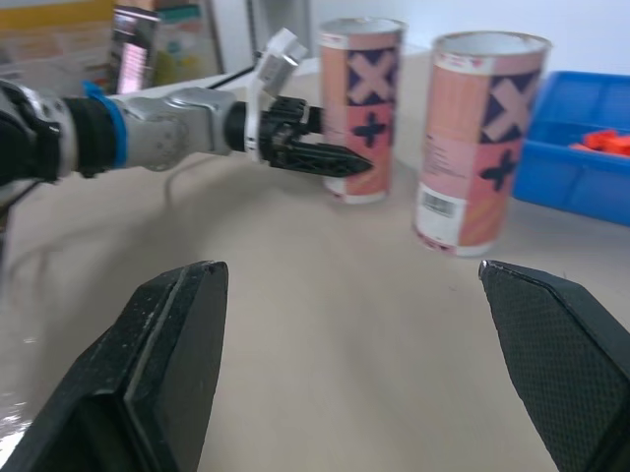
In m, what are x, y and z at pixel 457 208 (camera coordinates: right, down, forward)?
(0.096, -0.019, 0.263)

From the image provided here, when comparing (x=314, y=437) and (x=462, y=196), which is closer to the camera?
(x=314, y=437)

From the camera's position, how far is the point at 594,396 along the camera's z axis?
0.062 metres

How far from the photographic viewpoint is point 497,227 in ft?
0.883

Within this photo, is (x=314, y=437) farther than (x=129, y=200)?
No

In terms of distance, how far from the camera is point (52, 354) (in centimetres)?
21.9

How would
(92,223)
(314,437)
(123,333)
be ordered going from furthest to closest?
(92,223) → (314,437) → (123,333)

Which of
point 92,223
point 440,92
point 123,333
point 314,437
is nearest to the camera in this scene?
point 123,333

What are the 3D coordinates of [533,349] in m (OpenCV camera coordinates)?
(0.044, 0.023, 0.078)

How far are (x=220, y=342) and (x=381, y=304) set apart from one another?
0.529ft

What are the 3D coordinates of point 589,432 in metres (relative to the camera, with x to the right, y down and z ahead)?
(0.045, 0.032, 0.062)

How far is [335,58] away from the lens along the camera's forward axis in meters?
0.279

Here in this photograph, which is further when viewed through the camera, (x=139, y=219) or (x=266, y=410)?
(x=139, y=219)

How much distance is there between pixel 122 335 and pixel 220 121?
31.8 cm

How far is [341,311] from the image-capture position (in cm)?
23.6

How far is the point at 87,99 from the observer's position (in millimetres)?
290

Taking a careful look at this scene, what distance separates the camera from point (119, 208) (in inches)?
13.36

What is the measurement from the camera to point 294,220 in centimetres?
31.4

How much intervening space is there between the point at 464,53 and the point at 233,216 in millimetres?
206

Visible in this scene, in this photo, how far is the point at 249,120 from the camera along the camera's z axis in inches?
13.12

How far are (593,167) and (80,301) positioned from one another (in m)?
0.381

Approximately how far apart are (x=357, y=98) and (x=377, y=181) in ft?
0.239

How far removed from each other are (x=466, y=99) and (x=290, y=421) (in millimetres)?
201
